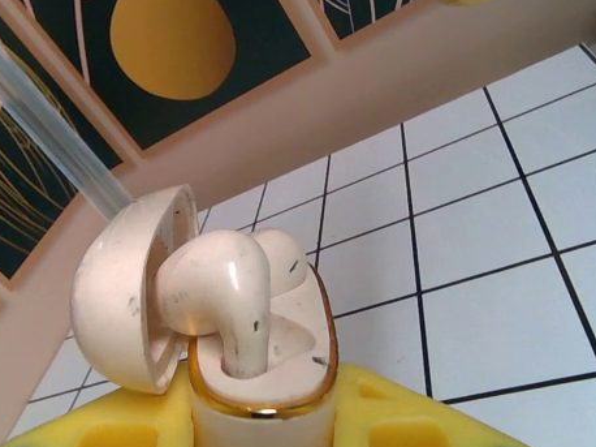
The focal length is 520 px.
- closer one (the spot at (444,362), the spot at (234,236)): spot at (234,236)
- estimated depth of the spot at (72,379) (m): 0.60
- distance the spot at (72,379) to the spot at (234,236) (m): 0.61
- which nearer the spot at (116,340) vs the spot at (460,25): spot at (116,340)
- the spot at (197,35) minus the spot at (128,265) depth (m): 0.60
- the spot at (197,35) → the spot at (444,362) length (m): 0.52
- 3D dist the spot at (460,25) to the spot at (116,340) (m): 0.66
